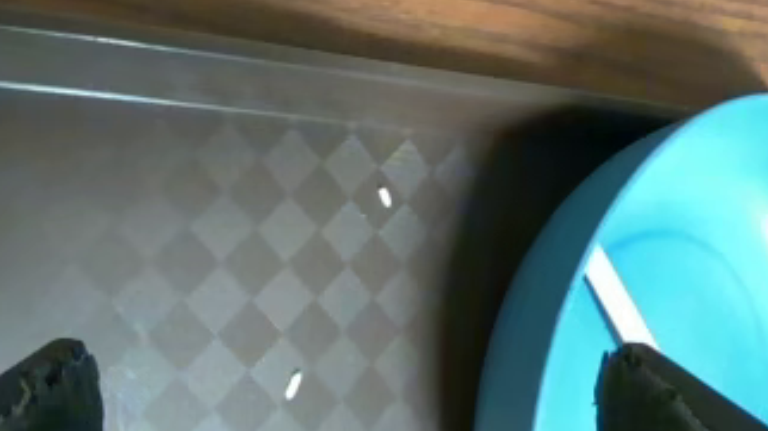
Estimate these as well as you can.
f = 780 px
In a straight line, how far is the light-blue cup at <757, 220> from the fingertips?

around 9.1 inches

